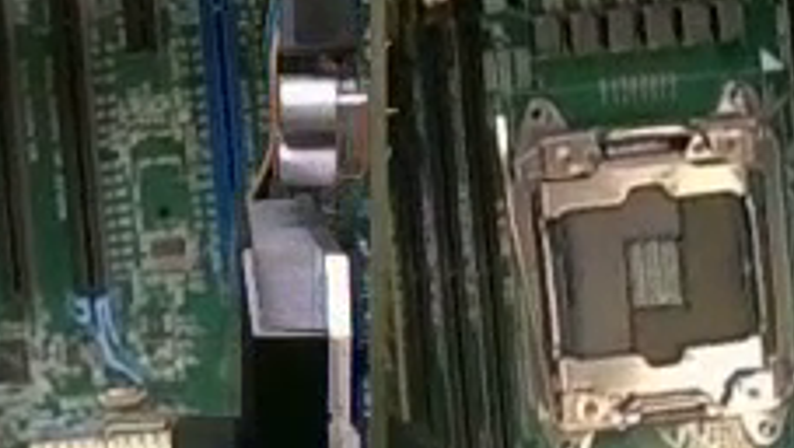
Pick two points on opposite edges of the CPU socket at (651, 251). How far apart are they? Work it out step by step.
True size ≈ 8.2 cm
Edge pixels: (640, 128), (667, 421)
Size in pixels = √((667 - 640)² + (421 - 128)²) = 294 px
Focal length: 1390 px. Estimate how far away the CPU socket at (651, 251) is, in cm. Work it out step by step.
Depth = focal length × true size / size in pixels = 1390 × 8.2 / 294 = 38.8 cm
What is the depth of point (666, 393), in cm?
38.4
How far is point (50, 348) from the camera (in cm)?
38.4
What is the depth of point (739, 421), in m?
0.386
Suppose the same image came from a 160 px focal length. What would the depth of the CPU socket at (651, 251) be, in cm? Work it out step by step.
Depth = focal length × true size / size in pixels = 160 × 8.2 / 294 = 4.5 cm
